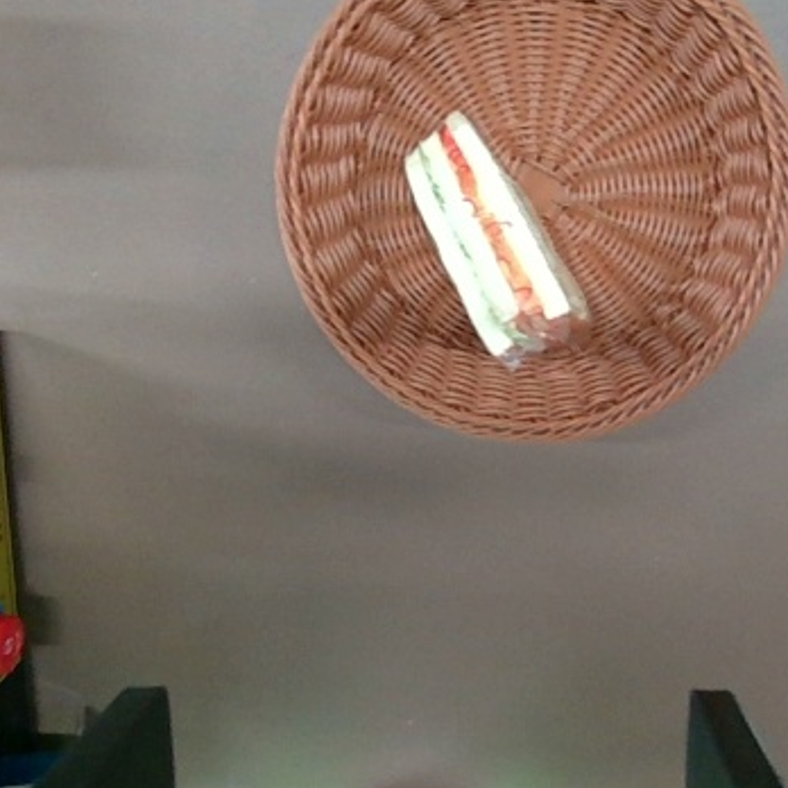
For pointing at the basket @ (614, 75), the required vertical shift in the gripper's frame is up.
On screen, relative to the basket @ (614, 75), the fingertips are lower.
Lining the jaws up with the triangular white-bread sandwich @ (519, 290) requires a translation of 2cm right and 7cm up.
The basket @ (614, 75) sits 44cm from the gripper's fingertips.
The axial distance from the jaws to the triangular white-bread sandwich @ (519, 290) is 30cm.
